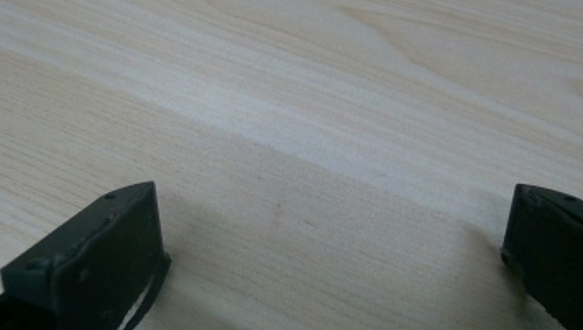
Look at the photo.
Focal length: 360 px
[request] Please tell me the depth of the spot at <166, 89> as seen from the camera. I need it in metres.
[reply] Close to 0.125 m.
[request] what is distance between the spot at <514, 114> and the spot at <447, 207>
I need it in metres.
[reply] Looks like 0.043 m.
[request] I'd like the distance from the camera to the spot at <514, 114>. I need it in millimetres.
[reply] 117 mm or so.
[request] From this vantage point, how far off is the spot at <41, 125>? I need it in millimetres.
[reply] That's 119 mm.
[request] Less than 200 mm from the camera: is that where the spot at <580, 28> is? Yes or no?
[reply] Yes.
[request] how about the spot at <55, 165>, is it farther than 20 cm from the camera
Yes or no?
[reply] No.
